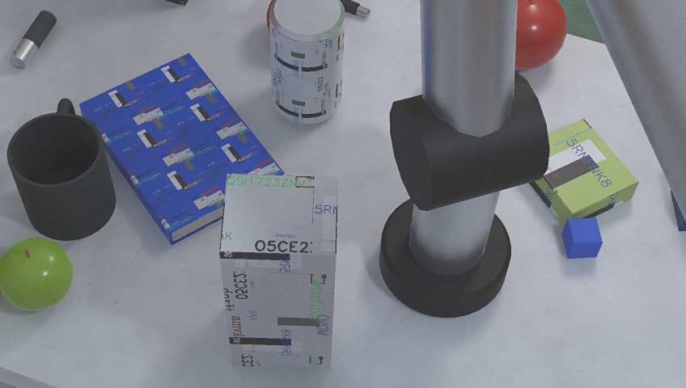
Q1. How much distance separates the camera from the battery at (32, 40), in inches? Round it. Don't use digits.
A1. forty-two inches

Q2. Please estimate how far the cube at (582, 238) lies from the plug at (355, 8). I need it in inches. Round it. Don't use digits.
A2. thirteen inches

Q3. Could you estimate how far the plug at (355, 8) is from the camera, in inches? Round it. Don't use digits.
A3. forty-four inches

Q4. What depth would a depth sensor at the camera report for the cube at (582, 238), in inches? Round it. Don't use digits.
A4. thirty-seven inches

